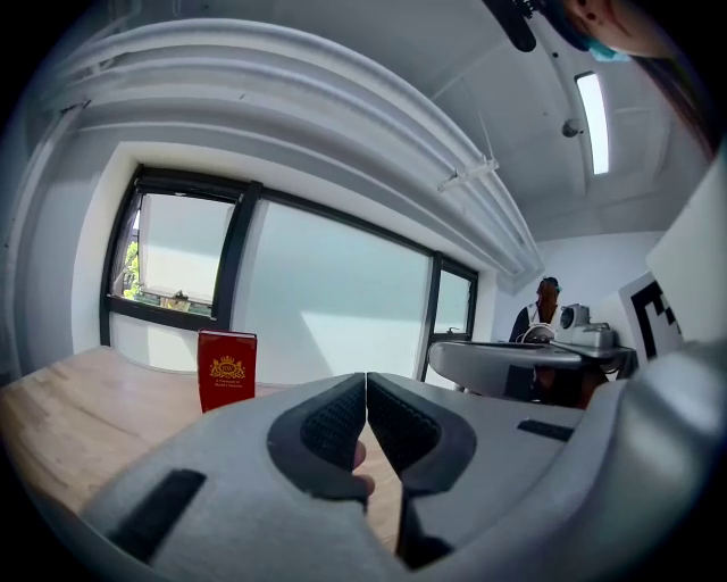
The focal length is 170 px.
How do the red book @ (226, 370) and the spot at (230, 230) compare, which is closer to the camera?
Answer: The red book @ (226, 370), by the look of it.
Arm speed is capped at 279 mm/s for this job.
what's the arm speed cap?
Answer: 279 mm/s
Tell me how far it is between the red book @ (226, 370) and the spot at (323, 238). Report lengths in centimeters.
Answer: approx 99.8 centimeters
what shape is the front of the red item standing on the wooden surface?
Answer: upright rectangle
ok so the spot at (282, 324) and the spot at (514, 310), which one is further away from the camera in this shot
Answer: I'd go with the spot at (514, 310).
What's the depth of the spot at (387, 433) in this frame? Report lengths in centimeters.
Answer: I'd say 7.9 centimeters.
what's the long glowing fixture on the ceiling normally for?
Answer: It's a light used to illuminate the room.
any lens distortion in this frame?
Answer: Yes, it has strong fisheye distortion, with straight lines bowed and the corners dark.
